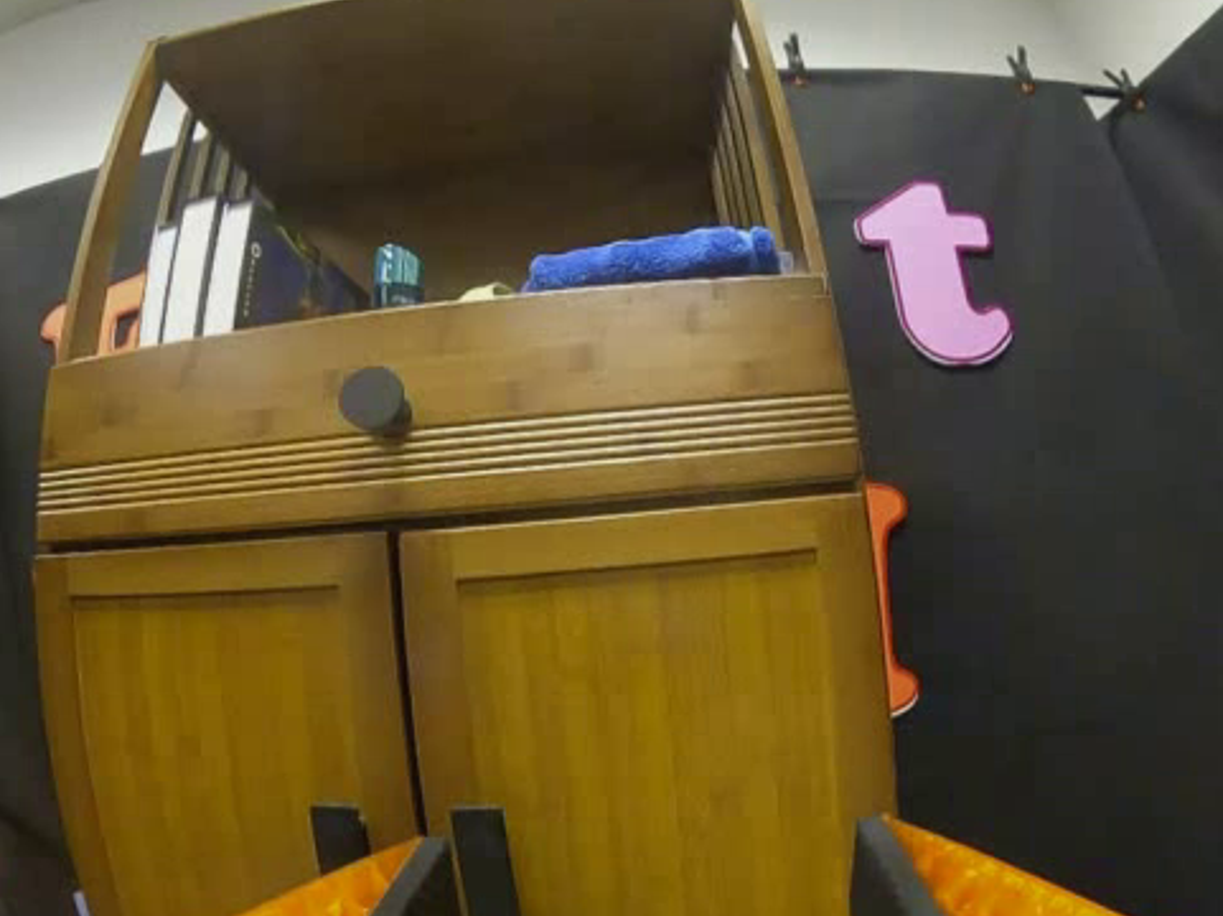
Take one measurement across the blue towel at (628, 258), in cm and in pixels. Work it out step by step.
Real size ≈ 17.7 cm
Edges: (530, 267), (774, 247)
Size in pixels = √((774 − 530)² + (267 − 247)²) = 245 px
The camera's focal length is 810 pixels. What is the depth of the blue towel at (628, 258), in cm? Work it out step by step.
Distance from the camera = focal length × real size ÷ size in pixels = 810 × 17.7 ÷ 245 = 58.5 cm
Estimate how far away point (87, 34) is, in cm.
172.0
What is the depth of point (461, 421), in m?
0.492
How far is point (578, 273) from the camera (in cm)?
56.1
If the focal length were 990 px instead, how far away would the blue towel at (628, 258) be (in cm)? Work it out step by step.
Distance from the camera = focal length × real size ÷ size in pixels = 990 × 17.7 ÷ 245 = 71.5 cm
